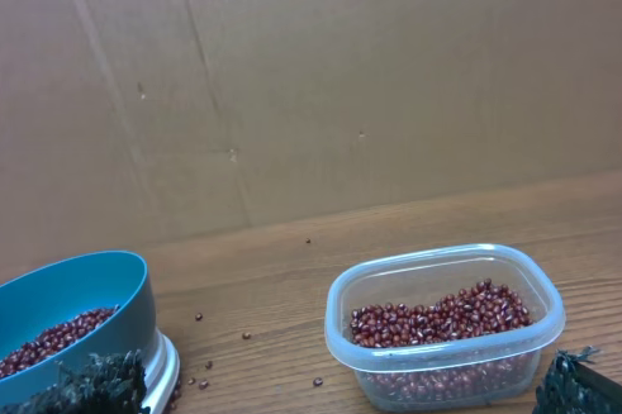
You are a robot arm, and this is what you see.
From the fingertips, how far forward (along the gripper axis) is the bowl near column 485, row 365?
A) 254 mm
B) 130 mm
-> B
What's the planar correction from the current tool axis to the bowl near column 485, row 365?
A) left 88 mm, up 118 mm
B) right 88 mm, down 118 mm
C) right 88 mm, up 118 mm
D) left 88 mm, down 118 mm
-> B
